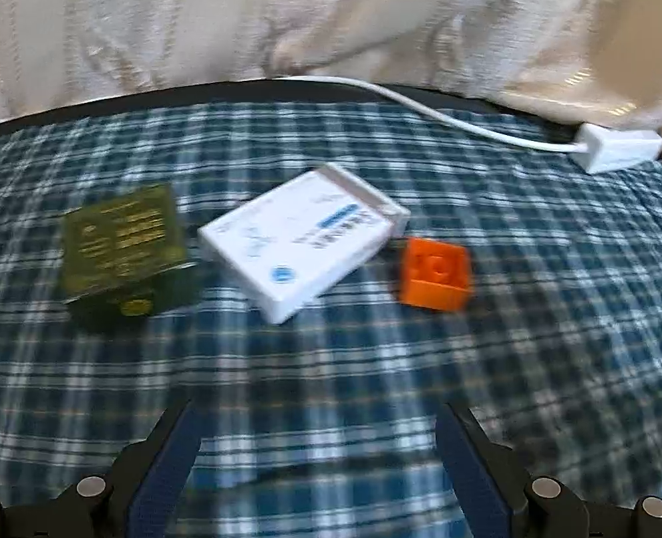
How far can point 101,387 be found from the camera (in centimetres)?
16.3

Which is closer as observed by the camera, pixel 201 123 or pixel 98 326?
pixel 98 326

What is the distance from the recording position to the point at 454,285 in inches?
7.88

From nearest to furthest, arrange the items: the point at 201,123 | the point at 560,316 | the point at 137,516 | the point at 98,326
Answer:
1. the point at 137,516
2. the point at 98,326
3. the point at 560,316
4. the point at 201,123

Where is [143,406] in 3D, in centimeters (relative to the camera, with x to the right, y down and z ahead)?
(-8.2, 5.9, 16.0)

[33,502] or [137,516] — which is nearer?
[137,516]

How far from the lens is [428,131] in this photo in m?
0.343

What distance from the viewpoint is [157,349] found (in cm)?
18.0

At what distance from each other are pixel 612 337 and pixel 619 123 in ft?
0.797

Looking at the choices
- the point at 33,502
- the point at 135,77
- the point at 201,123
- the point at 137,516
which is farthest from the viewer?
the point at 135,77

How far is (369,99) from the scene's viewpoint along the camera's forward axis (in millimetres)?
367

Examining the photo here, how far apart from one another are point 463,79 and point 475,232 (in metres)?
0.185

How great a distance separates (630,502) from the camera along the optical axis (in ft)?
0.475

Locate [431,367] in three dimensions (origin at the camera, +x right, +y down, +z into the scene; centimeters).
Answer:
(4.9, 4.7, 19.1)

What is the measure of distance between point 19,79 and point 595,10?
0.610 m

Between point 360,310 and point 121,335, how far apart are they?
0.122m

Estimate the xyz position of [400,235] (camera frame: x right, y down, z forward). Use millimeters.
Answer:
(42, -20, 247)

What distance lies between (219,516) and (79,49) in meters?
0.390

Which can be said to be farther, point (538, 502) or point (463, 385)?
point (463, 385)

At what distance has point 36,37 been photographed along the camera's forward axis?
0.864 feet

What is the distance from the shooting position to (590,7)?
31.7 cm

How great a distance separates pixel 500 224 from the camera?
0.885ft

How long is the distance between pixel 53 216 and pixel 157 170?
8.2cm
